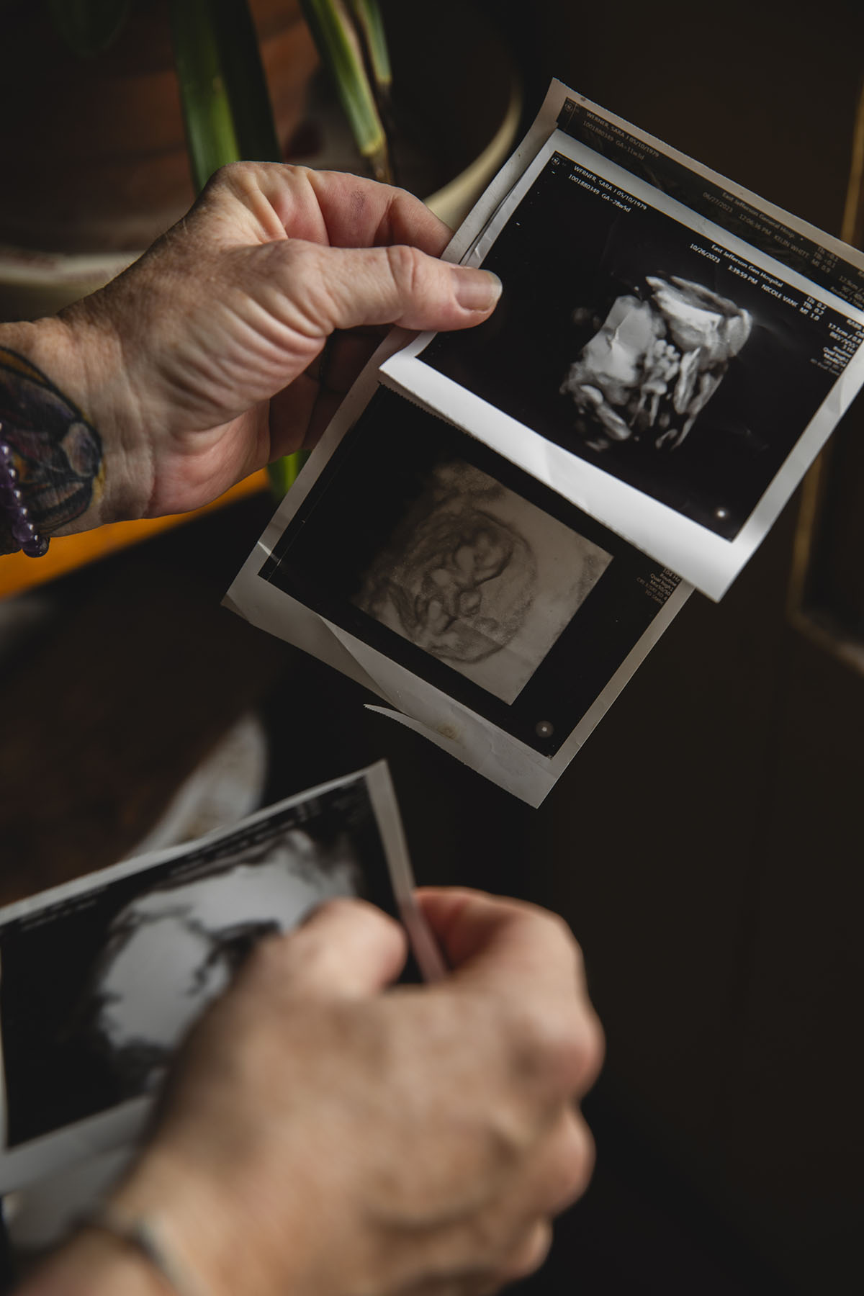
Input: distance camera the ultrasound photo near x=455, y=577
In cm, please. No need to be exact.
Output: Around 41 centimeters.
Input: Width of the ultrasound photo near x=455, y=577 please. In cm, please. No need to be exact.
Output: Around 10 centimeters.
